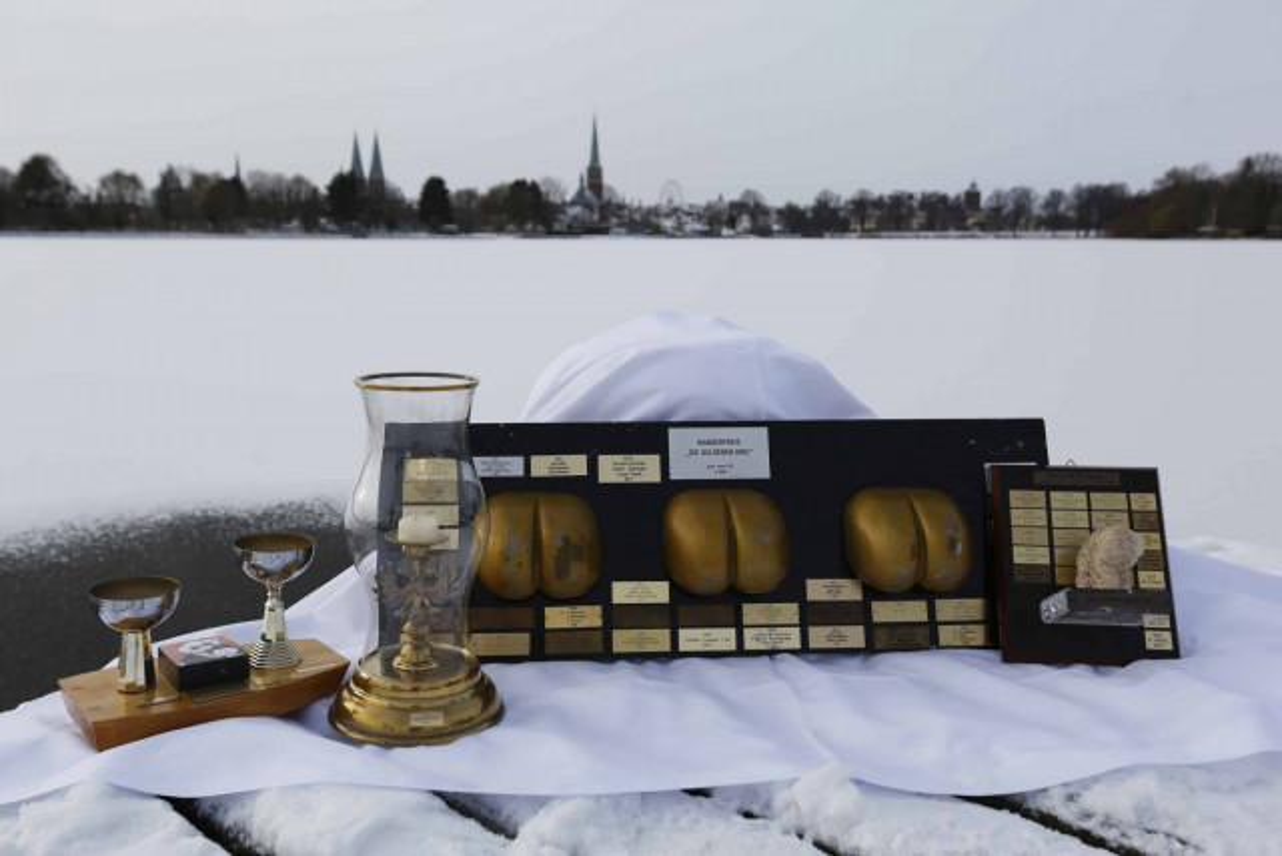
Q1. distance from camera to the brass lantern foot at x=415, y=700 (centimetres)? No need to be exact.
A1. around 182 cm

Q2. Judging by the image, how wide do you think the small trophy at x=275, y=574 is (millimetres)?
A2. around 80 mm

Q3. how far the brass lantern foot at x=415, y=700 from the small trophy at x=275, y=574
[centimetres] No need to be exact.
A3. around 26 cm

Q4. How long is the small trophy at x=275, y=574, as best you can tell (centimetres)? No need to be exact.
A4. around 17 cm

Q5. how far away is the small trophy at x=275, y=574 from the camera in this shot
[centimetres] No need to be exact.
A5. around 193 cm

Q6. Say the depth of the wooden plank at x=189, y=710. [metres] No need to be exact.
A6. around 1.83 m

